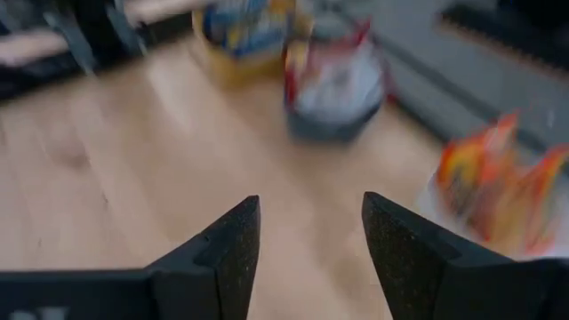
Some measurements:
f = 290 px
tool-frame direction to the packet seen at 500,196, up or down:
Down.
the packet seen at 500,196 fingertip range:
320mm.
